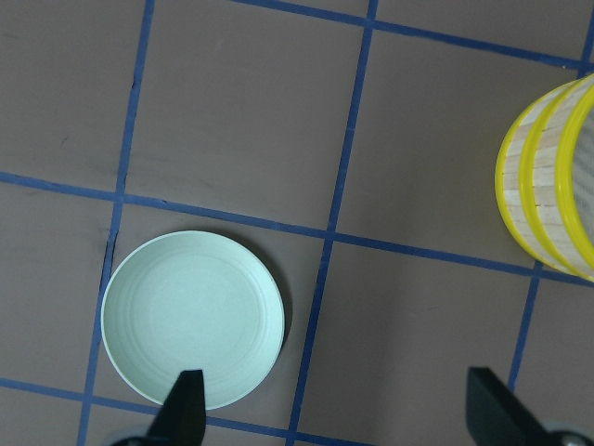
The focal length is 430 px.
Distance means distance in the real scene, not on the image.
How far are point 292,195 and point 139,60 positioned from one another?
0.748 feet

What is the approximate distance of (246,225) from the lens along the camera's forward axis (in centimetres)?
49.1

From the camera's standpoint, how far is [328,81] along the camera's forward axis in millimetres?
482

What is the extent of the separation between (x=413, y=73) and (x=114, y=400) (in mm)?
510

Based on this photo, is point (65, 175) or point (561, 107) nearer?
point (561, 107)

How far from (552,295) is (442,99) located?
0.261 m

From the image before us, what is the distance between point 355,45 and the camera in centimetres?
48.0

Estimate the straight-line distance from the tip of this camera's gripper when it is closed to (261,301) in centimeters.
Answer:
33.9

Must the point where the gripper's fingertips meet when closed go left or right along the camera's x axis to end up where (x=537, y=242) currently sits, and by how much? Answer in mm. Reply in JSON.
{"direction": "right", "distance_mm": 231}

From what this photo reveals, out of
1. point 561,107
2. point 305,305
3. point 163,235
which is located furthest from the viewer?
point 305,305

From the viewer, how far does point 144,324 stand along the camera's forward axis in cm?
49.4

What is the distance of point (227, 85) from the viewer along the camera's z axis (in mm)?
482

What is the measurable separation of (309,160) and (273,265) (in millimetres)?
127

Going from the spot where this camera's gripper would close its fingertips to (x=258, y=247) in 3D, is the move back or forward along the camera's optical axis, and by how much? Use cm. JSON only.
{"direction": "forward", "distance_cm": 33.2}

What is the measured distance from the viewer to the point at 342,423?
1.661 feet

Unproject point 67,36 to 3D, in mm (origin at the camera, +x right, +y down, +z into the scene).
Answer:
(-261, -207, 478)

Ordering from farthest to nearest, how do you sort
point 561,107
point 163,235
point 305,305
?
point 305,305, point 163,235, point 561,107

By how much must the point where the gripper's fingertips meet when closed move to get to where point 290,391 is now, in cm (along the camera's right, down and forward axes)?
(-2.4, 14.0, 34.4)

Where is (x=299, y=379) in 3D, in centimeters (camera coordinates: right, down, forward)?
(-0.2, 18.4, 50.3)

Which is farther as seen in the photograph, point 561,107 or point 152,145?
point 152,145

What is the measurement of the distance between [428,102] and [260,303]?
0.297m

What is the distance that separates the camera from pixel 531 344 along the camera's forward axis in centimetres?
50.1

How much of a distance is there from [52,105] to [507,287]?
559mm

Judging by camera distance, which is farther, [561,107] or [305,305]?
[305,305]

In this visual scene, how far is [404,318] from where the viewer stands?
1.636 ft

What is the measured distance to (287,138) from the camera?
0.485 metres

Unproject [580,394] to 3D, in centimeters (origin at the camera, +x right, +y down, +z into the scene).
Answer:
(33.1, 20.4, 50.5)
